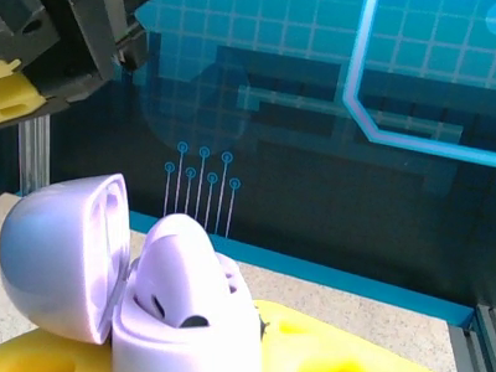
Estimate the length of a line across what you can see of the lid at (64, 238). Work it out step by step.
Actual size: about 2.2 cm
Opposite edges: (64, 182), (64, 336)
Size in the image = 336 - 182 = 154 px
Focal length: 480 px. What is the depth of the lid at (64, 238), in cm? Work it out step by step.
Distance from the camera = focal length * actual size / size in the image = 480 * 2.2 / 154 = 6.9 cm
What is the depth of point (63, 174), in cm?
87.2
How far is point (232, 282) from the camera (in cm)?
6.9
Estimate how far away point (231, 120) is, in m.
0.72
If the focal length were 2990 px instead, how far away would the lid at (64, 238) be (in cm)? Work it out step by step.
Distance from the camera = focal length * actual size / size in the image = 2990 * 2.2 / 154 = 42.7 cm
